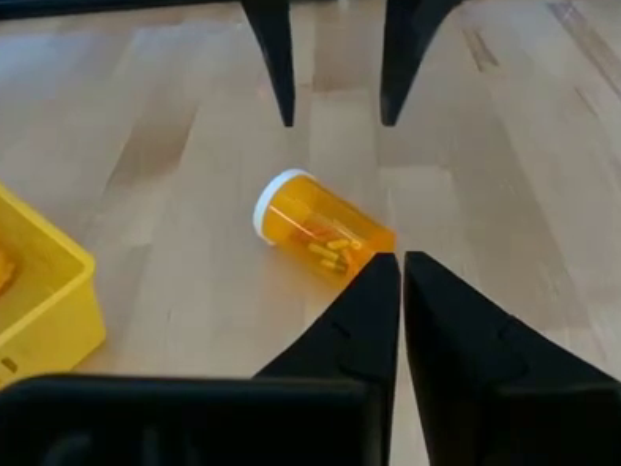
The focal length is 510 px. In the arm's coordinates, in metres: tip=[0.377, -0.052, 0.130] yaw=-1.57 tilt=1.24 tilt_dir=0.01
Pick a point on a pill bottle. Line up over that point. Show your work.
Pill bottle: pixel (307, 221)
Spot straight below the gripper: below the image
Gap right in the image ≈ -0.031 m
Gap up in the image ≈ 0.128 m
Image right, in the arm's axes = (cos(yaw), sin(yaw)) = (cos(-1.57), sin(-1.57)) = (0.001, -1.000)
Image up, in the arm's axes = (-sin(yaw), cos(yaw)) = (1.000, 0.001)
Move = gap right × image right + gap up × image up = -0.031 × (0.001, -1.000) + 0.128 × (1.000, 0.001) = (0.128, 0.031) m
Goal = tip + move = (0.377, -0.052) + (0.128, 0.031) = (0.505, -0.021) m
Distance to move = √(0.128² + 0.031²) = 0.132 m
Lined up before the move (within 0.02 m)? 0.132 ≥ 0.02, so no
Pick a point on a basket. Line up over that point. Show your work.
Basket: pixel (43, 324)
Spot straight below the gripper: below the image
Gap right in the image ≈ -0.138 m
Gap up in the image ≈ 0.056 m
Image right, in the arm's axes = (cos(yaw), sin(yaw)) = (cos(-1.57), sin(-1.57)) = (0.001, -1.000)
Image up, in the arm's axes = (-sin(yaw), cos(yaw)) = (1.000, 0.001)
Move = gap right × image right + gap up × image up = -0.138 × (0.001, -1.000) + 0.056 × (1.000, 0.001) = (0.056, 0.138) m
Goal = tip + move = (0.377, -0.052) + (0.056, 0.138) = (0.433, 0.086) m
Distance to move = √(0.056² + 0.138²) = 0.149 m
Lined up before the move (within 0.02 m)? 0.149 ≥ 0.02, so no
